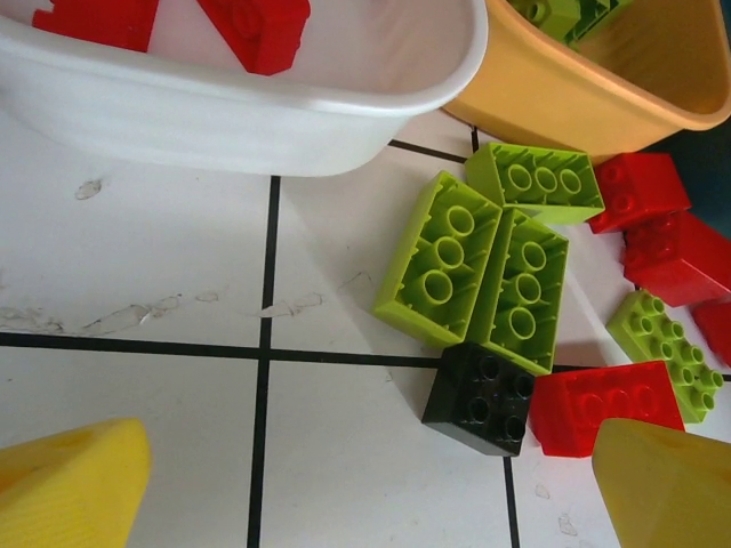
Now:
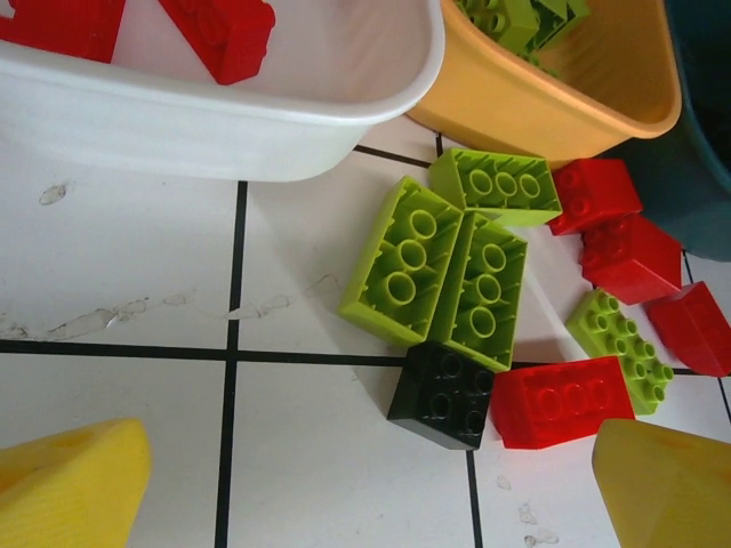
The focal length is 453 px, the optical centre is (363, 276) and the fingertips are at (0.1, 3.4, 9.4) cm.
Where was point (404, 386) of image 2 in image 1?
[440, 388]
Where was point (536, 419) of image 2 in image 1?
[578, 426]
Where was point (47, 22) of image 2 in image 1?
[84, 13]
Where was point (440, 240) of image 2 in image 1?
[478, 237]
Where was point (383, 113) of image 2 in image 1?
[421, 104]
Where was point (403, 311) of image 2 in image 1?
[440, 310]
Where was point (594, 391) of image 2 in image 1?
[639, 397]
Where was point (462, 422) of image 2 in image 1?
[501, 428]
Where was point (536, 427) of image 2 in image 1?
[578, 434]
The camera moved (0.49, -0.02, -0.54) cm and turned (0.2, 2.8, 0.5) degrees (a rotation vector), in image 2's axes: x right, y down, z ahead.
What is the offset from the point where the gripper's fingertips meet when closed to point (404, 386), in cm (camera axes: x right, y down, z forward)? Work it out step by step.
Same point in image 1: (440, 388)
Lens distortion: small
Without the rotation = (440, 388) rotated by (-0.2, -2.8, -0.5) degrees = (418, 388)
Disparity in x = 418 − 404 = 14 px
Pixels from centre = 418 − 363 = 55 px
Depth = (focal length × move right − pixels from centre × move ahead) ÷ disparity = (453 × 0.49 − 55 × (-0.54)) ÷ 14 = (221.97 − (-29.7)) ÷ 14 = 251.67 ÷ 14 = 18.0 cm
Right of the camera = (x − centre x) × depth ÷ focal length = (404 − 363) × 18.0 ÷ 453 = 1.6 cm
Down from the camera = (y − centre y) × depth ÷ focal length = (386 − 276) × 18.0 ÷ 453 = 4.4 cm
From the fingertips = (right, down, depth) − fingertips = (1.6, 4.4, 18.0) − (0.1, 3.4, 9.4) = (1.5, 1.0, 8.6) cm
Is that point where the fingertips would close? no
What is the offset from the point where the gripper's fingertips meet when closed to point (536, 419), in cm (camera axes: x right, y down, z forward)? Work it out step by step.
Same point in image 1: (578, 426)
Lens distortion: small
Without the rotation = (578, 426) rotated by (-0.2, -2.8, -0.5) degrees = (553, 423)
Disparity in x = 553 − 536 = 17 px
Pixels from centre = 553 − 363 = 190 px
Depth = (focal length × move right − pixels from centre × move ahead) ÷ disparity = (453 × 0.49 − 190 × (-0.54)) ÷ 17 = (221.97 − (-102.6)) ÷ 17 = 324.57 ÷ 17 = 19.1 cm
Right of the camera = (x − centre x) × depth ÷ focal length = (536 − 363) × 19.1 ÷ 453 = 7.3 cm
Down from the camera = (y − centre y) × depth ÷ focal length = (419 − 276) × 19.1 ÷ 453 = 6.0 cm
From the fingertips = (right, down, depth) − fingertips = (7.3, 6.0, 19.1) − (0.1, 3.4, 9.4) = (7.2, 2.6, 9.7) cm
Is that point where the fingertips would close? no
